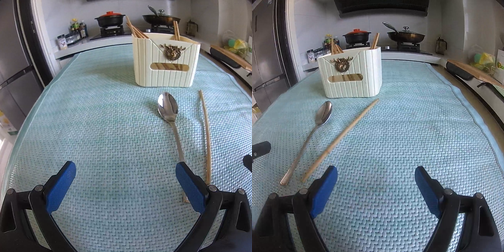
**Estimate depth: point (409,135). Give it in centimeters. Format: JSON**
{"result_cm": 20.3}

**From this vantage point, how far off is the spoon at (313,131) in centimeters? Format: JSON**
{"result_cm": 21.7}

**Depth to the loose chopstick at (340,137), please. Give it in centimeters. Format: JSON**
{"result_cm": 20.0}

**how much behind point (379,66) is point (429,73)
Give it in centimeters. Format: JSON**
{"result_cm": 20.1}

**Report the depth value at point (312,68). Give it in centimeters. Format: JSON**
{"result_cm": 76.0}

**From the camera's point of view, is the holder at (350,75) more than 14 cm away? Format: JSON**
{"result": true}

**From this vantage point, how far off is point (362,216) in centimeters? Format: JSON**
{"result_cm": 10.6}

